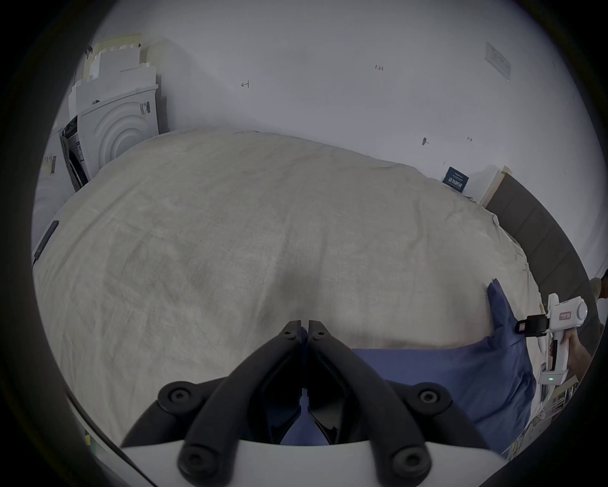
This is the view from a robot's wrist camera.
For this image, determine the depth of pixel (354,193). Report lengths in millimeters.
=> Approx. 436 mm.
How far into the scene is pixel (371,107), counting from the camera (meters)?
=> Approx. 0.67 m.
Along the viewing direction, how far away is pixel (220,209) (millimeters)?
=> Approx. 309 mm.
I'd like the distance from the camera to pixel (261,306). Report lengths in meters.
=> Approx. 0.21 m.
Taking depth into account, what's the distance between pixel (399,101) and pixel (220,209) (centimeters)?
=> Approx. 92 cm.
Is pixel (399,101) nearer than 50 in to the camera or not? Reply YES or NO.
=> YES.
